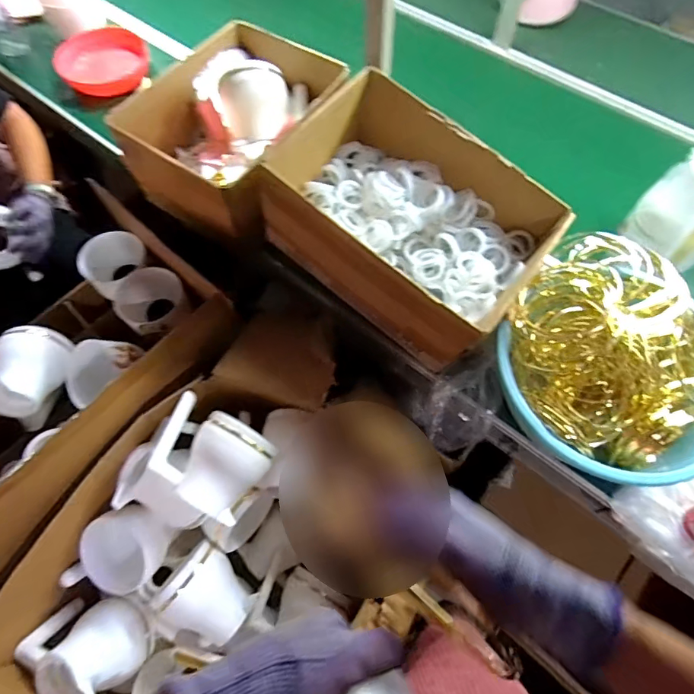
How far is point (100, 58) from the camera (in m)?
1.192
